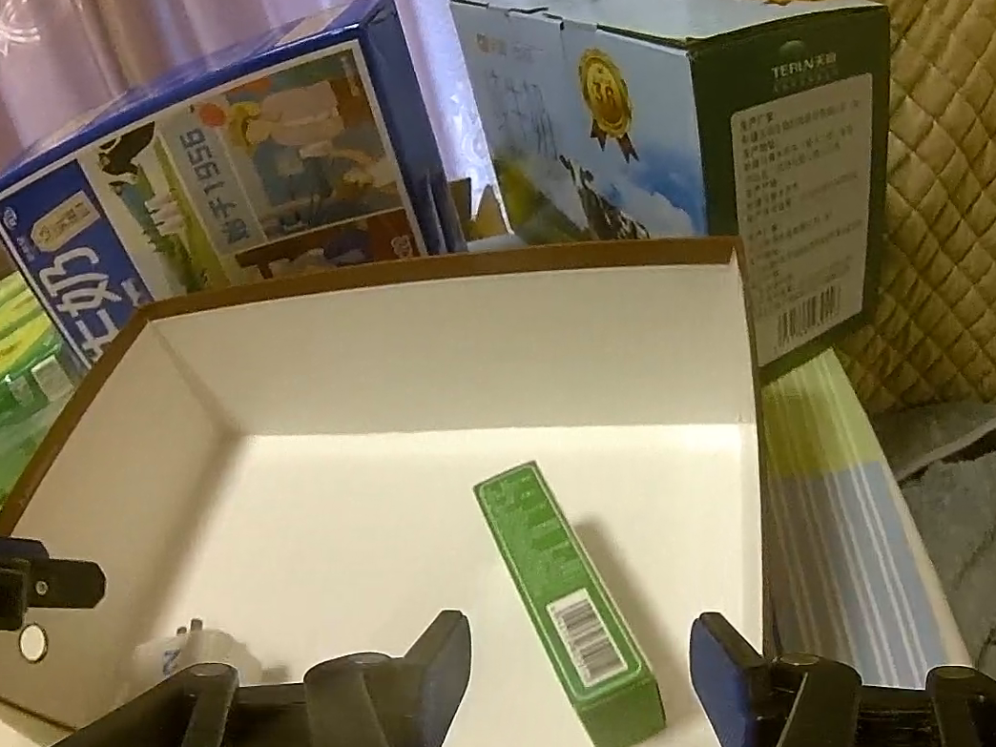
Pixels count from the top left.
Edge to edge, the narrow green carton near x=594, y=655 spans 3.0 cm.
Measured along its longest side, the narrow green carton near x=594, y=655 is about 12.6 cm.
Depth comparison of the narrow green carton near x=594, y=655 and the box near x=642, y=100: the farther is the box.
